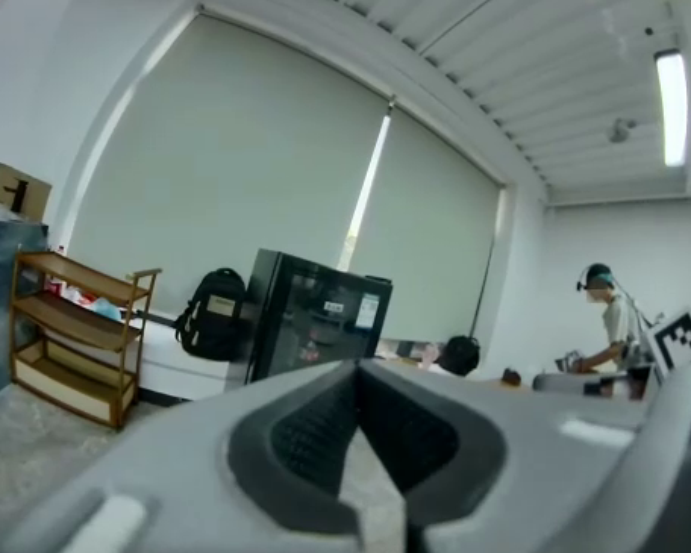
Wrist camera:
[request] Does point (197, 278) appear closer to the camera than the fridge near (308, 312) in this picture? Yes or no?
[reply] no
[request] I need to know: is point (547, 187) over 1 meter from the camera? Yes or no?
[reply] yes
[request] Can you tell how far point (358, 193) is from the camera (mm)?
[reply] about 1524 millimeters
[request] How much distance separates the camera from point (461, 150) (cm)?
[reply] about 185.5 centimeters
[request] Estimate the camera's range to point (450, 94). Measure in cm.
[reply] about 142.7 centimeters
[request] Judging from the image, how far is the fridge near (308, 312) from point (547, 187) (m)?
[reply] about 3.405 meters
